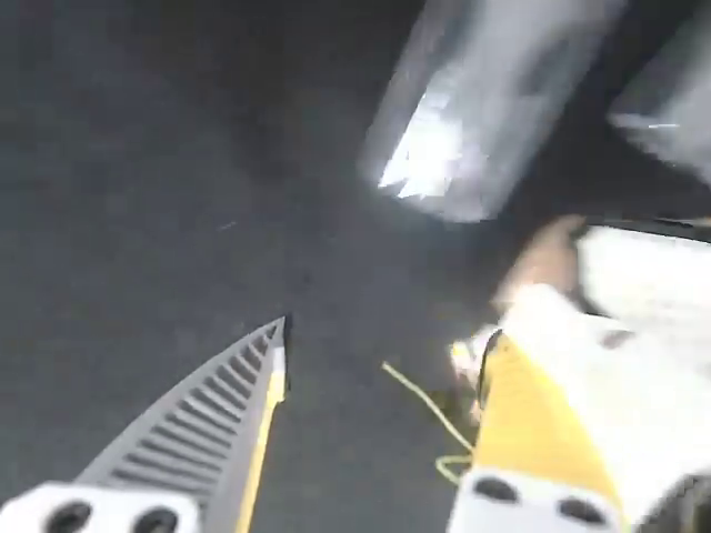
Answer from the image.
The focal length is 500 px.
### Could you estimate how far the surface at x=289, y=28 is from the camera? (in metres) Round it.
0.16 m

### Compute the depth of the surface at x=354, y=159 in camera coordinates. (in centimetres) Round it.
17 cm

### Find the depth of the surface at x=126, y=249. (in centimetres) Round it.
19 cm

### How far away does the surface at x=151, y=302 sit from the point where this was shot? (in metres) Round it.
0.20 m

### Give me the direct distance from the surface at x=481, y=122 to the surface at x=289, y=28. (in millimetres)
68 mm

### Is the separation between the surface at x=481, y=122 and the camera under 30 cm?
Yes

